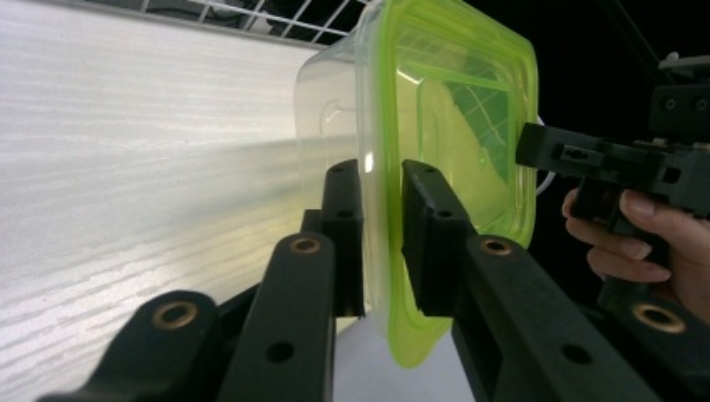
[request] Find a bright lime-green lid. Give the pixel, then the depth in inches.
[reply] column 456, row 158, 7.9 inches
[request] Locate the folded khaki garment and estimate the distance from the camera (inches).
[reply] I don't see any folded khaki garment in this image.
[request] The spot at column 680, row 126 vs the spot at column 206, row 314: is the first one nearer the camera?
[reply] nope
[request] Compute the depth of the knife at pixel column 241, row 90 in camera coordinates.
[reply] No knife in view, so I can't say.
